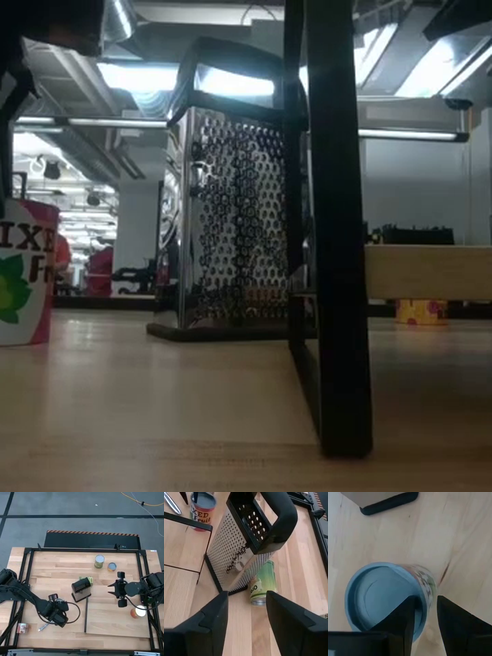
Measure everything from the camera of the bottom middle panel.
[request] Which side would I find the green-labelled can at pixel (262, 584) on relative to my fingers, left or right?
A: left
B: right
[reply] B
[request] how far do I still have to push forward to be even with the green-labelled can at pixel (262, 584)
A: 11 centimetres
B: 21 centimetres
C: 6 centimetres
D: 40 centimetres
[reply] B
